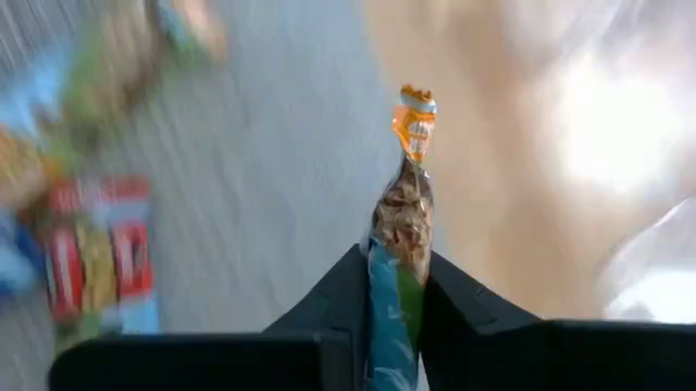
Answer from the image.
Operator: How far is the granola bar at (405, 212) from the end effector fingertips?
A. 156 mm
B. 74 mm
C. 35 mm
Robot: C.
